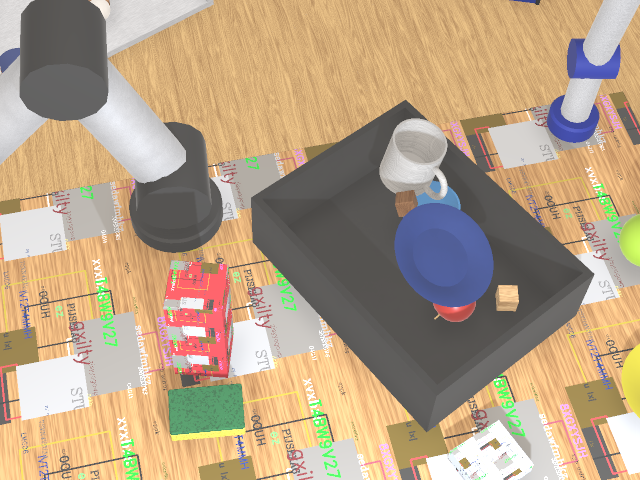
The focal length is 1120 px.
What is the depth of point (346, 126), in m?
2.689
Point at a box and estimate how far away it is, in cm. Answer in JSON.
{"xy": [199, 318], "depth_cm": 145.7}
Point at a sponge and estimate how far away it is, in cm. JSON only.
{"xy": [206, 412], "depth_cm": 154.3}
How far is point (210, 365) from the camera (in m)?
1.571
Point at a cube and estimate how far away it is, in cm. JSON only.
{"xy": [507, 298], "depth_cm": 164.9}
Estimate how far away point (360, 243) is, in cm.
172.8
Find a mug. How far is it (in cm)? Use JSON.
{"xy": [417, 148], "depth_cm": 169.8}
